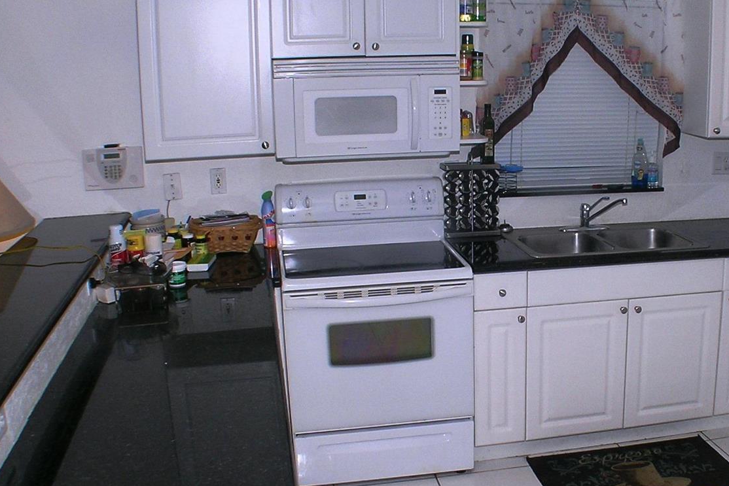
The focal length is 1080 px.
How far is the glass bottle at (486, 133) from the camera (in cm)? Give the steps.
Edge pixels: (487, 102), (487, 163)
Real size ~ 27.1 cm
Apparent size = 163 - 102 = 61 px
Distance from the camera = focal length * real size / apparent size = 1080 * 27.1 / 61 = 479.8 cm
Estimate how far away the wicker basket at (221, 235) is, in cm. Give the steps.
Edge pixels: (189, 227), (261, 225)
Real size ~ 30.8 cm
Apparent size = sqrt((261 - 189)**2 + (227 - 225)**2) = 72 px
Distance from the camera = focal length * real size / apparent size = 1080 * 30.8 / 72 = 462.0 cm
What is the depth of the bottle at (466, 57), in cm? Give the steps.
Edge pixels: (468, 33), (466, 80)
Real size ~ 19.8 cm
Apparent size = sqrt((468 - 466)**2 + (80 - 33)**2) = 47 px
Distance from the camera = focal length * real size / apparent size = 1080 * 19.8 / 47 = 455.0 cm
